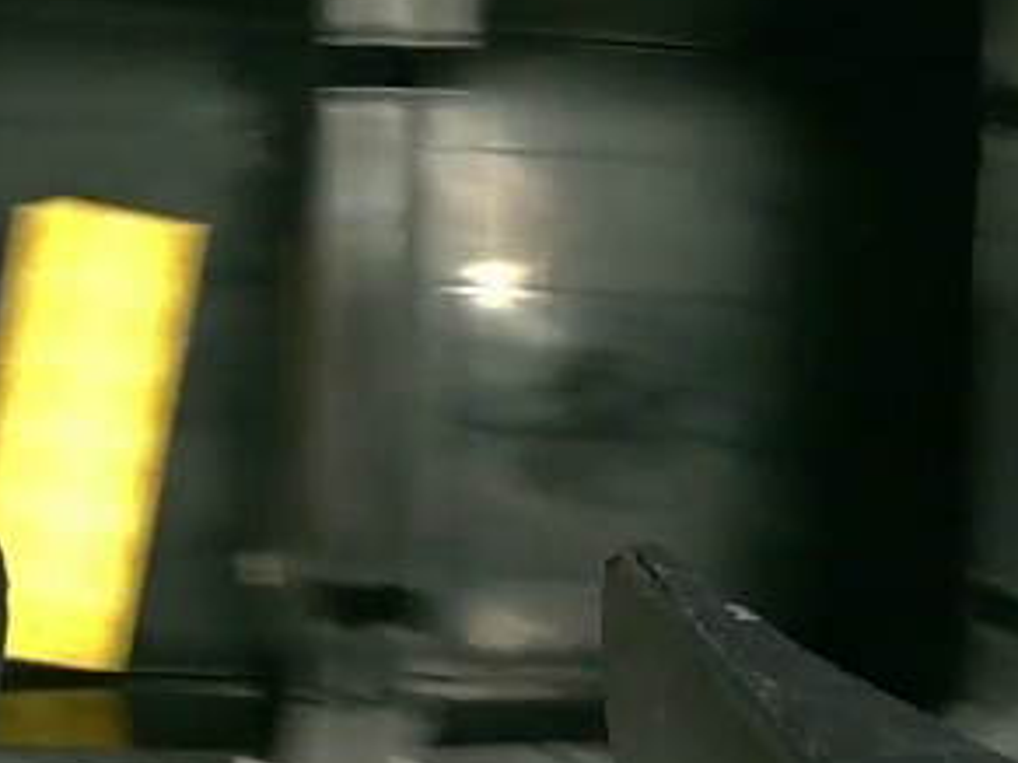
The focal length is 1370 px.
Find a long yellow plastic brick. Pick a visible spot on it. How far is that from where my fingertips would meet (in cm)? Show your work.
Where the fingertips would meet: pixel (292, 570), depth ≈ 14.9 cm
Long yellow plastic brick: pixel (96, 285), depth ≈ 28.1 cm
Forward = object depth - fingertip depth = 28.1 - 14.9 = 13.2 cm
Right of the fingertips ≈ -4.5 cm
Down from the fingertips ≈ -4.3 cm
Total distance = √(forward² + right² + down²) = √(13.2² + (-4.5)² + (-4.3)²) = 14.6 cm
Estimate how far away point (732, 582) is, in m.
0.31
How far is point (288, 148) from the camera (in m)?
0.29
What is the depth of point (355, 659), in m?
0.22
